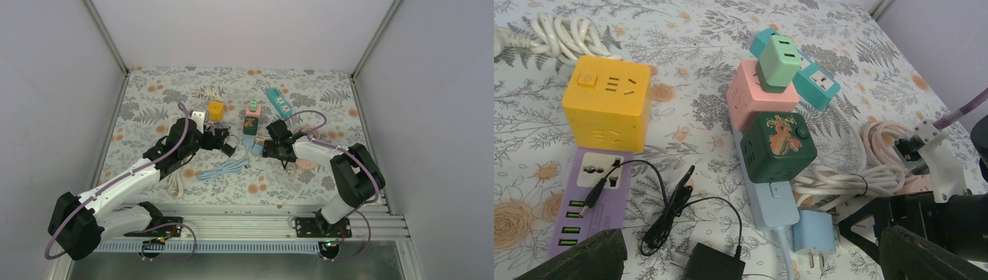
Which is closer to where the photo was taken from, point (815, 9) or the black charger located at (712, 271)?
black charger located at (712, 271)
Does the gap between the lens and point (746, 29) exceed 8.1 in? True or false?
True
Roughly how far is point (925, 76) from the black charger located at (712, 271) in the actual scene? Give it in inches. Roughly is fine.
28
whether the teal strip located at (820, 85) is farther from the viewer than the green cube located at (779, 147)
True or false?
True
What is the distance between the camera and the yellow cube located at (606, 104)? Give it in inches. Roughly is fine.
9
